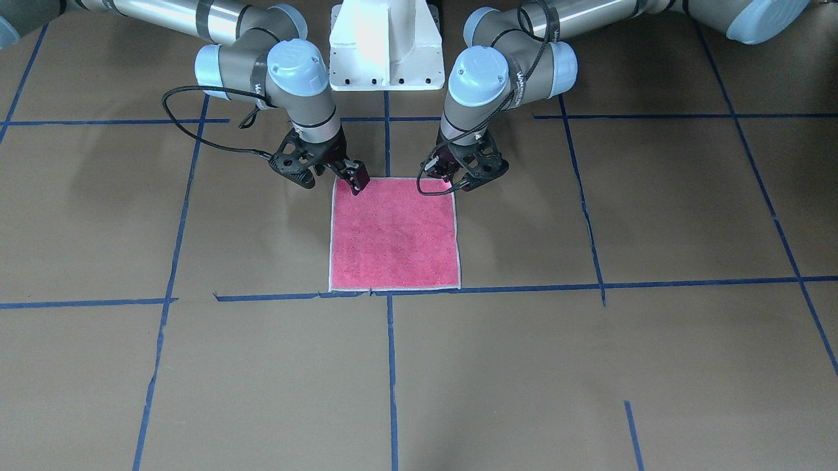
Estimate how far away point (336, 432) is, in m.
0.73
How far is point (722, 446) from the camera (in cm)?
75.1
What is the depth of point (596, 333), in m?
0.82
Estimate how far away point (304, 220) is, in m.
0.89
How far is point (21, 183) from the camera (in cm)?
88.7
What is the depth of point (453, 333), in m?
0.81
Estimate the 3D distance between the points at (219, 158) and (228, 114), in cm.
11.0
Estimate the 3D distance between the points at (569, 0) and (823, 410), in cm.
81.9
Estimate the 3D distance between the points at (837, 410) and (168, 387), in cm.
113.6
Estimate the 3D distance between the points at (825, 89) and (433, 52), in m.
0.95
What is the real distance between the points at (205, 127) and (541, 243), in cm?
73.6
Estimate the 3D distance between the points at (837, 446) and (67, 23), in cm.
176.9
